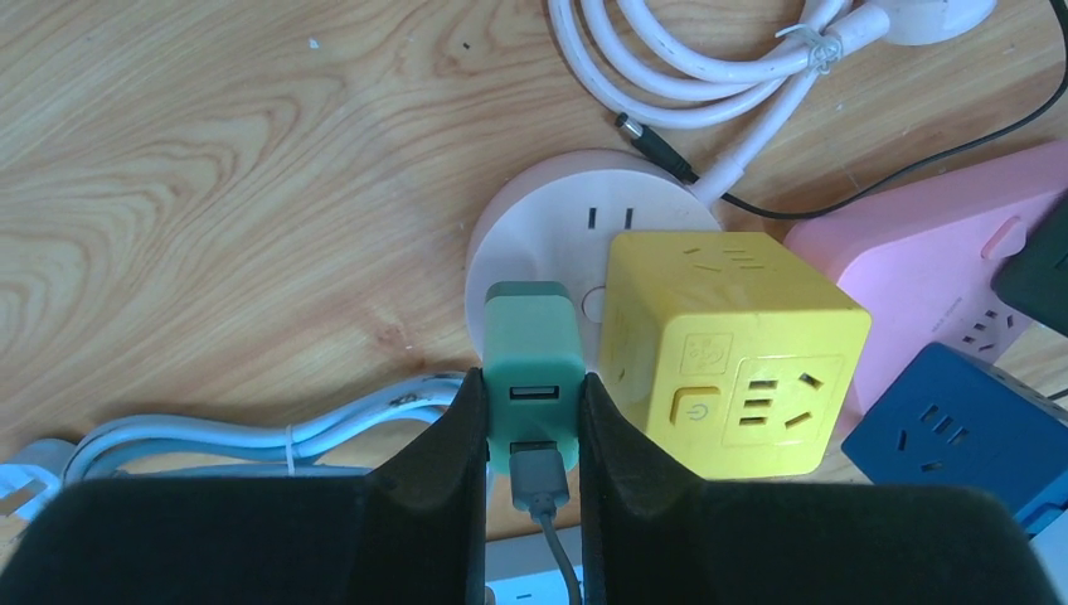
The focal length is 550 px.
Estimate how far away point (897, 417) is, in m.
0.213
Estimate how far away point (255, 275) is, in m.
0.213
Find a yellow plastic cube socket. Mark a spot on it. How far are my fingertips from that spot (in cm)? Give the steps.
Where the fingertips would meet: at (541, 376), depth ≈ 14.9 cm
Yellow plastic cube socket: at (732, 330), depth ≈ 13.9 cm
Ahead = object depth - fingertip depth = 13.9 - 14.9 = -1.0 cm
Right of the fingertips ≈ 4.9 cm
Down from the fingertips ≈ -1.3 cm
Straight-line distance = √(ahead² + right² + down²) = √((-1.0)² + 4.9² + (-1.3)²) = 5.2 cm
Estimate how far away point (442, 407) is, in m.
0.243
